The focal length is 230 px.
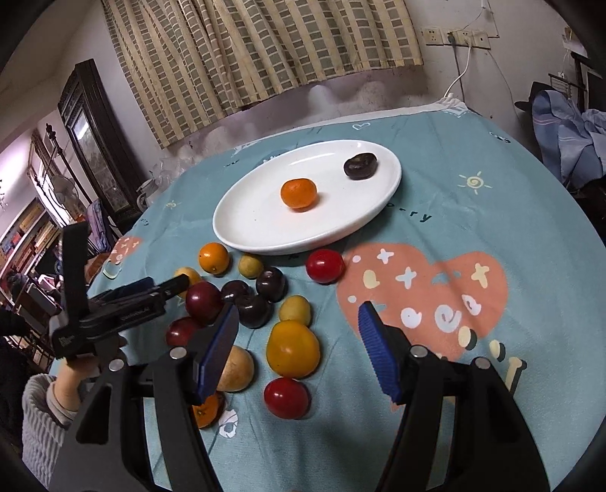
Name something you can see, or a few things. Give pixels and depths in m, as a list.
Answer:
- plate (242, 231): 0.299 m

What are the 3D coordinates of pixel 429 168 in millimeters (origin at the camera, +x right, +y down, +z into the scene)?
(173, -105, 264)

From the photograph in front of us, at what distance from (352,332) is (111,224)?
2288 millimetres

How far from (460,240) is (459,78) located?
97.7 cm

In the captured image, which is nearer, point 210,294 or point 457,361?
point 457,361

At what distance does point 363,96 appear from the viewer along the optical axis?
0.861m

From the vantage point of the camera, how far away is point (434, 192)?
22.9cm

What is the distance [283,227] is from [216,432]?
230mm

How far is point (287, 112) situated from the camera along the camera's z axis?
0.996 m

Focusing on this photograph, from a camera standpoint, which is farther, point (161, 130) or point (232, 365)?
point (161, 130)

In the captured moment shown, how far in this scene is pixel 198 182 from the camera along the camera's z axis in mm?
557

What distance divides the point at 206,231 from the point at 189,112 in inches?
42.00

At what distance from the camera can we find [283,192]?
0.925 ft

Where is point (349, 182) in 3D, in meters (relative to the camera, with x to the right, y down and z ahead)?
(0.068, -0.089, 0.305)

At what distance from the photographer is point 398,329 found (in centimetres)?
8.8

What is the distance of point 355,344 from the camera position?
0.498ft

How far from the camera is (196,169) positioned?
668 mm

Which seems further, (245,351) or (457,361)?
(245,351)
